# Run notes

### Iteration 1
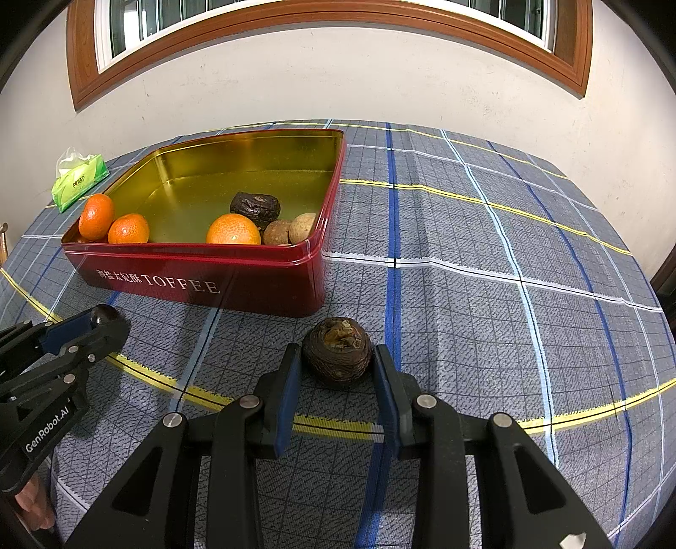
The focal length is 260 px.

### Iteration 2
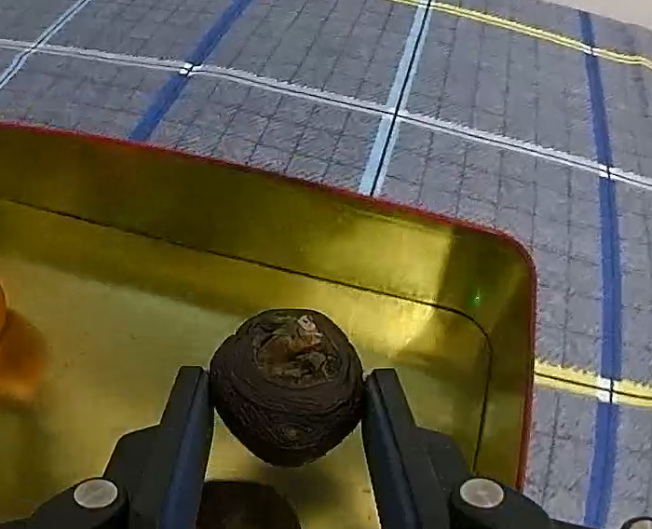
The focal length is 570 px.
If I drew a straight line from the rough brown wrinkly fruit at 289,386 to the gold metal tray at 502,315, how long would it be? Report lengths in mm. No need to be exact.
84
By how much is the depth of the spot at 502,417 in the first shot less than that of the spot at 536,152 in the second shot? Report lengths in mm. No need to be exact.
187
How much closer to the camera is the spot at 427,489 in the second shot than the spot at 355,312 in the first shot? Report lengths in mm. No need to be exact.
67
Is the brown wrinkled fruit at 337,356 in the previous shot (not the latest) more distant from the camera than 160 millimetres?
No
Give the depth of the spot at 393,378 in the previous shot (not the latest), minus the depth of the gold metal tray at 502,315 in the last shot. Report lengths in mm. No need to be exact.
-82
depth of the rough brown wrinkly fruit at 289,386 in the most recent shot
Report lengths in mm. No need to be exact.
113
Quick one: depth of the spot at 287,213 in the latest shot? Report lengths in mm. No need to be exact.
176
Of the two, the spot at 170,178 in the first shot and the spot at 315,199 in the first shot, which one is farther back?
spot at 170,178 in the first shot
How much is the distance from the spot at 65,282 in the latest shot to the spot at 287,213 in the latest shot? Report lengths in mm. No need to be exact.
87
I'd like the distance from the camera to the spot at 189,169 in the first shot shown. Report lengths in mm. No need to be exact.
256
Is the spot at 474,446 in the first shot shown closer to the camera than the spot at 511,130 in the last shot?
Yes
